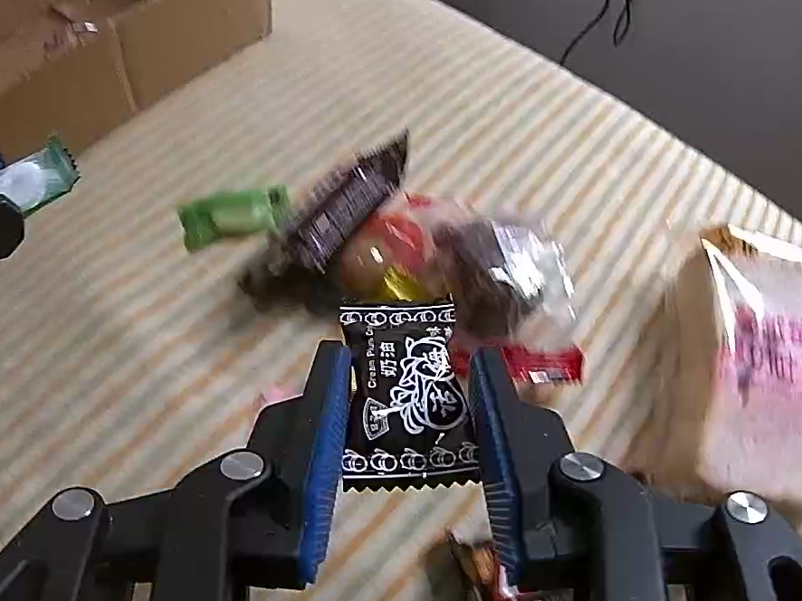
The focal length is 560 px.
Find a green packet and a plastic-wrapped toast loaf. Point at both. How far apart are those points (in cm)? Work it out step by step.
Green packet: pixel (230, 214), depth ≈ 22.5 cm
Plastic-wrapped toast loaf: pixel (768, 385), depth ≈ 15.6 cm
Gap across the image ≈ 20.6 cm
Depth gap = 22.5 - 15.6 = 6.9 cm
Distance = √(gap across the image² + depth gap²) = √(20.6² + 6.9²) = 21.7 cm
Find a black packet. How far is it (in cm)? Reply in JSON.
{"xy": [411, 430], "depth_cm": 11.0}
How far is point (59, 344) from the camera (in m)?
0.183
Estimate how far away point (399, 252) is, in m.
0.209
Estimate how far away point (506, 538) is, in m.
0.071
